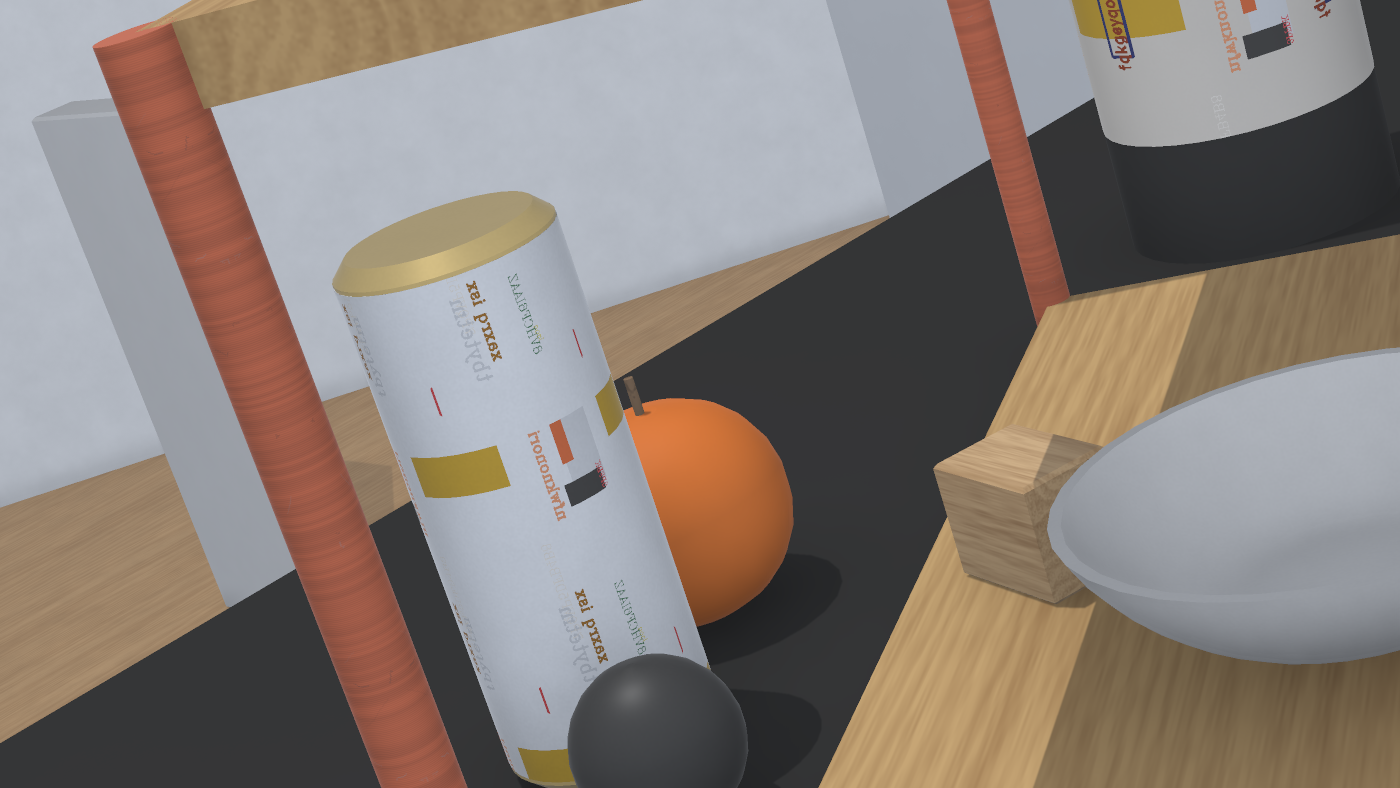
What's the camera's distance to the spot at pixel (1337, 518)? Tell me briefly.
Answer: The depth is 57.4 cm.
Report the depth value at the can at (515, 460). Tell me briefly.
Answer: Close to 56.8 cm.
Of the spot at pixel (259, 574) and the spot at pixel (1037, 483), which lies nearer to the camera? Tell me briefly.
Answer: The nearer one is the spot at pixel (1037, 483).
I need the actual distance from the spot at pixel (1337, 518) to the can at (515, 460), not the on-screen one. Tell me briefly.
Answer: Straight line: 18.4 cm.
is the block at (1011, 508) further away than 35 cm from cam
Answer yes or no.
Answer: yes
What's the distance from my viewpoint to the spot at pixel (853, 151)? Tell me briefly.
Answer: About 408.4 cm from the camera.
